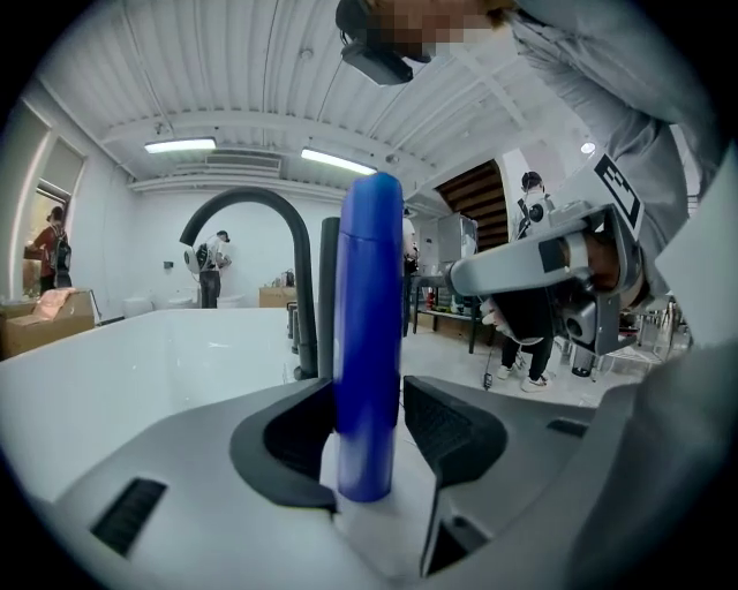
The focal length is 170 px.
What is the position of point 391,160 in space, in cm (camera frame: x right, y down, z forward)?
(30.6, -183.2, 203.1)

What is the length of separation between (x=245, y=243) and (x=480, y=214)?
4421mm

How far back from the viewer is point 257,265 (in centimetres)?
279.6

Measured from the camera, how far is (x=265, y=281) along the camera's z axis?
113.36 inches

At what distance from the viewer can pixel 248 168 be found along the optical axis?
83.43 inches

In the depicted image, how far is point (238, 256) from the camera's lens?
2.618 m

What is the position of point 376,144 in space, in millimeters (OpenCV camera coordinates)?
(105, -2136, 2028)

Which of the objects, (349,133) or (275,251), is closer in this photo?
(349,133)

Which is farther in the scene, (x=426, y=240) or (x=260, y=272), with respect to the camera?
(x=426, y=240)

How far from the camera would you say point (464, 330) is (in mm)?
2180

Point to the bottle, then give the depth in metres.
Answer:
(370, 334), 0.076 metres

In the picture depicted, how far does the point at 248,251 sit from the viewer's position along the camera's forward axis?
2701 millimetres

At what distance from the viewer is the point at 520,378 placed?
3.495ft

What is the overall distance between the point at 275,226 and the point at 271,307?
1590mm

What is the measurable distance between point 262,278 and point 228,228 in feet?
3.622

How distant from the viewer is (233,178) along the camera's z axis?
210.5 cm

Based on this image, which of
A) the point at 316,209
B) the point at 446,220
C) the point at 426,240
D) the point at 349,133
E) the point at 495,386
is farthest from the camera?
the point at 426,240

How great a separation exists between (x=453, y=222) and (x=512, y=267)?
119.86 inches
